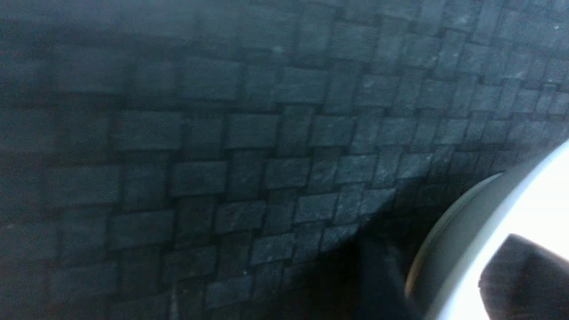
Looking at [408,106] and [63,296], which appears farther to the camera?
[408,106]

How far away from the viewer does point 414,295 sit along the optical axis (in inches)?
3.73

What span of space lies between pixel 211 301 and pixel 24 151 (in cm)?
5.0

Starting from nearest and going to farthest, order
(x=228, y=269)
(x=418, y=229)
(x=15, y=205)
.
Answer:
(x=15, y=205) < (x=228, y=269) < (x=418, y=229)

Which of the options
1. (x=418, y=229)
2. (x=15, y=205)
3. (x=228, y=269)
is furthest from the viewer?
(x=418, y=229)

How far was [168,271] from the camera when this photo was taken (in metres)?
0.09

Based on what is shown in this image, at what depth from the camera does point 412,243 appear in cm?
12.0

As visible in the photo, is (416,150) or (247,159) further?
(416,150)

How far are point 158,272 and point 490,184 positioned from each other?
8.1cm

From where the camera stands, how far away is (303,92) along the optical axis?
0.09m

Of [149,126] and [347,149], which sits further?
[347,149]

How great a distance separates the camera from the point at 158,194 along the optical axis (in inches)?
3.17

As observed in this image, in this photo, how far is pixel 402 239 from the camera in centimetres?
11.6

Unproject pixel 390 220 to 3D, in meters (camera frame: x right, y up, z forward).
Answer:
(0.030, -0.016, 0.115)

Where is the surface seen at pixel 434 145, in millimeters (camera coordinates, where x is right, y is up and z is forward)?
(40, 5, 110)

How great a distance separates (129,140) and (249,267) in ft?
0.13

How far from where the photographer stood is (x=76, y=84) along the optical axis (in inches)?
2.64

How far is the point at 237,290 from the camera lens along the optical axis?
0.10 metres

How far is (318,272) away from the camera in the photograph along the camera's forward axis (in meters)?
0.11

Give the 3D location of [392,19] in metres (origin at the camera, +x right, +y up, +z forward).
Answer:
(0.024, 0.033, 0.092)

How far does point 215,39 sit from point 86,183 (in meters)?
0.04

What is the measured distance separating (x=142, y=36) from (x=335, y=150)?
0.157ft
